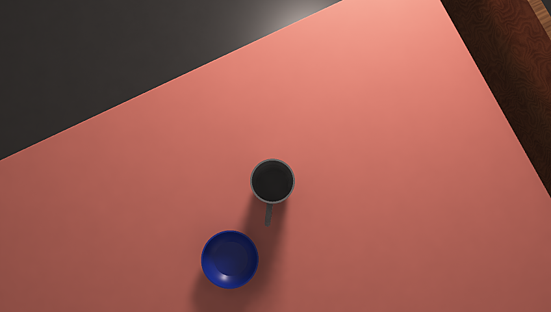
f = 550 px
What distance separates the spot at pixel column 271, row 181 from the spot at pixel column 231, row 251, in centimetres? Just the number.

14.1

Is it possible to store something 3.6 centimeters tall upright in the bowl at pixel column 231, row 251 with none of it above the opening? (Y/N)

N.

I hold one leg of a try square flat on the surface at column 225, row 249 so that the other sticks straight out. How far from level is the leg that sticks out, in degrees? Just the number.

90

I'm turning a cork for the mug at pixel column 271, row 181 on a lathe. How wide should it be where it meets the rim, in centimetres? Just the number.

6.8

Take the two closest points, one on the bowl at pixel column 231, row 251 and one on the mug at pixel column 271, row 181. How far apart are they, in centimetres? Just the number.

3.6

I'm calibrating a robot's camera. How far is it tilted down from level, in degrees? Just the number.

82

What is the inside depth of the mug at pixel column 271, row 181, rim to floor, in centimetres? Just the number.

8.1

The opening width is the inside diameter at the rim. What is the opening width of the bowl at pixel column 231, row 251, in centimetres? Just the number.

9.2

